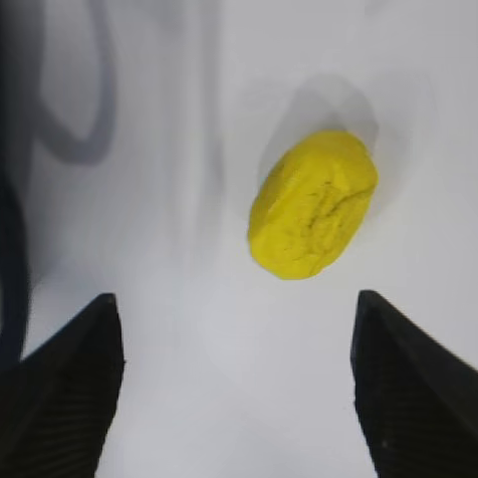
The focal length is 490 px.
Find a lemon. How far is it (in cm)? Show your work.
Position in the image: (310, 206)
Opposite edges: (269, 270), (354, 137)
Span in the image = √((354 − 269)² + (270 − 137)²) = 158 px
Physical span ≈ 7.5 cm
Depth = focal length × physical span ÷ span in the image = 490 × 7.5 ÷ 158 = 23.3 cm
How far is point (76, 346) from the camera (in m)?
0.091
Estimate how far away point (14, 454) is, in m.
0.065
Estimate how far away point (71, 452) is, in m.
0.088
